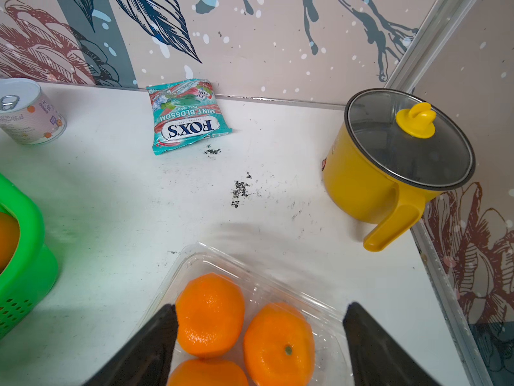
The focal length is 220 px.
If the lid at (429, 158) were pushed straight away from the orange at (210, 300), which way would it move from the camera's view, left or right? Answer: right
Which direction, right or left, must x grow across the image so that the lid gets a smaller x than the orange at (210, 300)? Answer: left
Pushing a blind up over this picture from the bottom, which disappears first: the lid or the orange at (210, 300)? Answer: the orange
